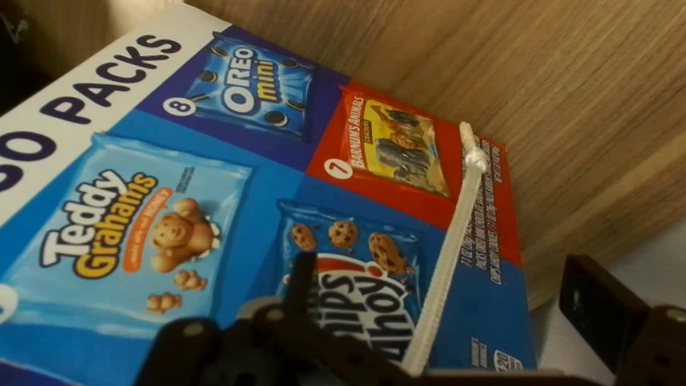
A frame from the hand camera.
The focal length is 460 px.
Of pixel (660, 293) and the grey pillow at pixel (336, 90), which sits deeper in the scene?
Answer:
Grey pillow not found
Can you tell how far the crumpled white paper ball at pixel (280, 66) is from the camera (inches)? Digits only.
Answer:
No crumpled white paper ball in view
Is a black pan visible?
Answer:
No
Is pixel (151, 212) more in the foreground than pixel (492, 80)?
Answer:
Yes
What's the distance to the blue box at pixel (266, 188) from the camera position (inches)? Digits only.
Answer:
7.7
